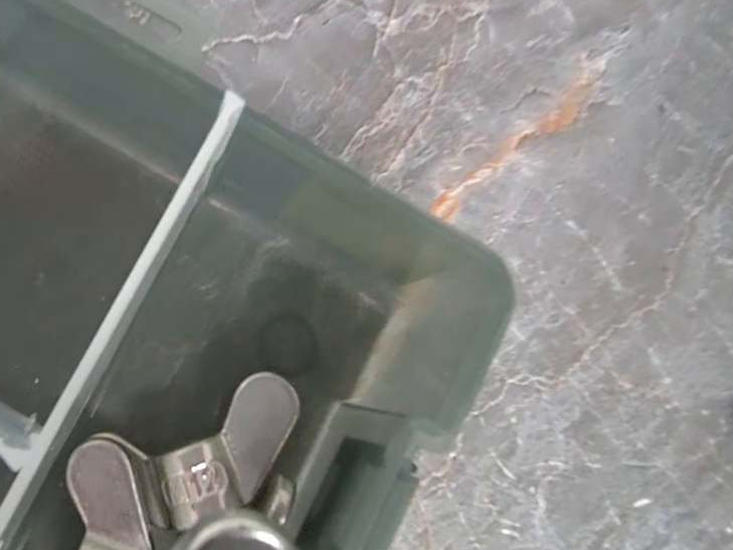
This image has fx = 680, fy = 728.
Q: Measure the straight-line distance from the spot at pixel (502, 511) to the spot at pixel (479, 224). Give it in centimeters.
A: Roughly 7.0cm.
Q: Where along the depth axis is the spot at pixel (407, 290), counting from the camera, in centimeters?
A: Roughly 17.7cm.
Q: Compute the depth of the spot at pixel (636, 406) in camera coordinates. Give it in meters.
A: Roughly 0.207m.
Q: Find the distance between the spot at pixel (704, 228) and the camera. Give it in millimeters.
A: Roughly 222mm.
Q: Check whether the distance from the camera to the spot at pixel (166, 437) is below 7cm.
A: No.
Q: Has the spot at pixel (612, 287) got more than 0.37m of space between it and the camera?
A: No.
